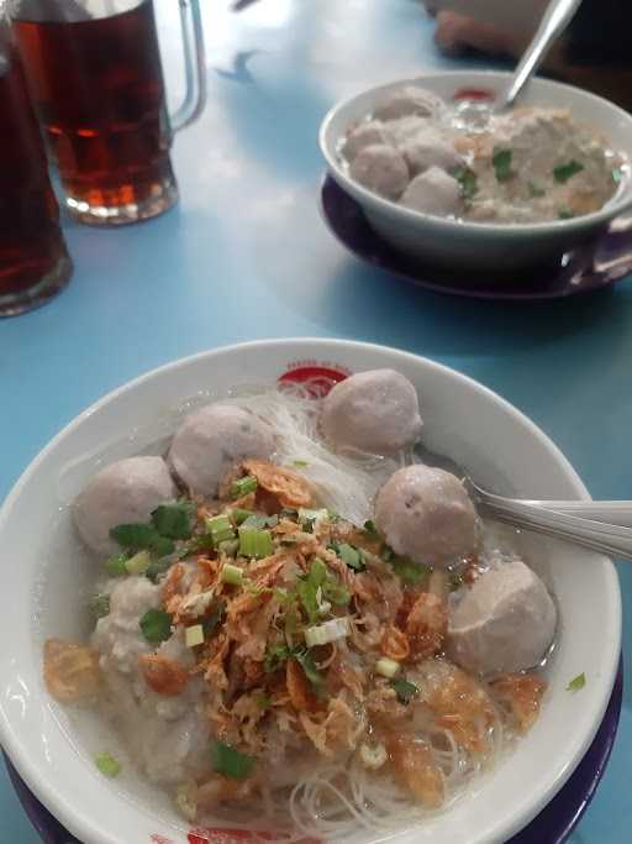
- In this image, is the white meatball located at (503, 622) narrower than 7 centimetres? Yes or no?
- Yes.
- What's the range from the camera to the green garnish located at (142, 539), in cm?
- 37.1 centimetres.
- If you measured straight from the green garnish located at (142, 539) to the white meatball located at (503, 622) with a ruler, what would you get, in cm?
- 11.1 centimetres.
